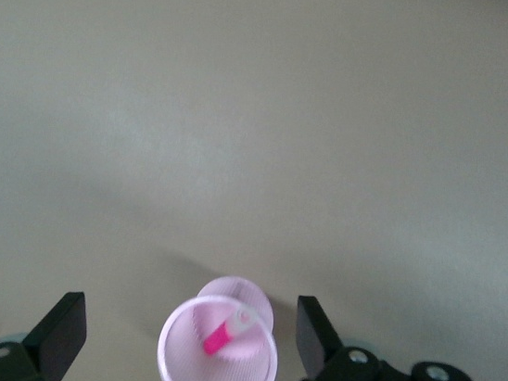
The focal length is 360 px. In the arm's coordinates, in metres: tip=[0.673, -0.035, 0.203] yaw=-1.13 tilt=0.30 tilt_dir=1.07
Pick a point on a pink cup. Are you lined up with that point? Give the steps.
Pink cup: pixel (217, 365)
Spot straight below the gripper: (240, 271)
Offset right in the picture ≈ -0.021 m
Offset up in the picture ≈ -0.082 m
Picture right, in the arm's axes = (cos(yaw), sin(yaw)) = (cos(-1.13), sin(-1.13)) = (0.427, -0.904)
Picture up, in the arm's axes = (-sin(yaw), cos(yaw)) = (0.904, 0.427)
Move = offset right · picture right + offset up · picture up = -0.021 · (0.427, -0.904) + (-0.082) · (0.904, 0.427) = (-0.083, -0.016) m
New position = tip + move = (0.673, -0.035) + (-0.083, -0.016) = (0.590, -0.051) m
Length of the move = √((-0.083)² + (-0.016)²) = 0.085 m
Lined up (within 0.02 m)? 0.085 ≥ 0.02, so no
